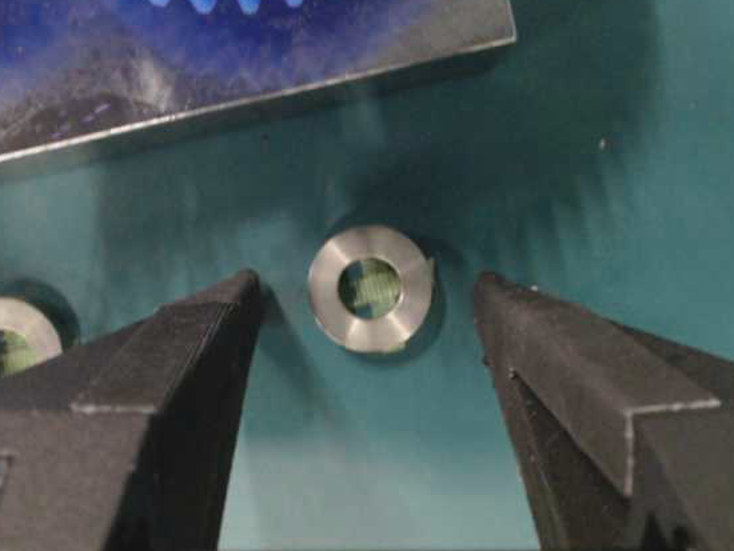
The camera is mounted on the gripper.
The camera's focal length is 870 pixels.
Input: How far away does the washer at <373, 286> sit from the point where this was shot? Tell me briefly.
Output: 17.5 centimetres.
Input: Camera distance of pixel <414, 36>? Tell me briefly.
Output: 15.3 centimetres.
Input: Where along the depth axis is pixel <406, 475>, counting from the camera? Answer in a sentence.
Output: The depth is 17.7 centimetres.
